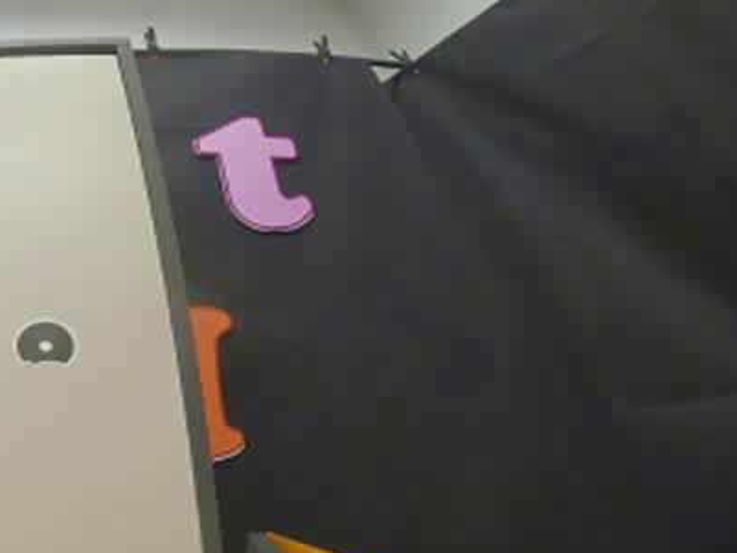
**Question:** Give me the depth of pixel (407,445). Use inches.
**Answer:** 39.0 in

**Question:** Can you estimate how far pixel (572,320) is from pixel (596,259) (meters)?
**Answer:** 0.121 m

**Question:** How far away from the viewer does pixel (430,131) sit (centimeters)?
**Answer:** 117.4 cm

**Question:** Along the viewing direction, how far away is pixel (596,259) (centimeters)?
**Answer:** 98.5 cm

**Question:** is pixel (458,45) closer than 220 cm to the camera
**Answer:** Yes

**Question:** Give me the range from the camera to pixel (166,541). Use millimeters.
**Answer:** 415 mm

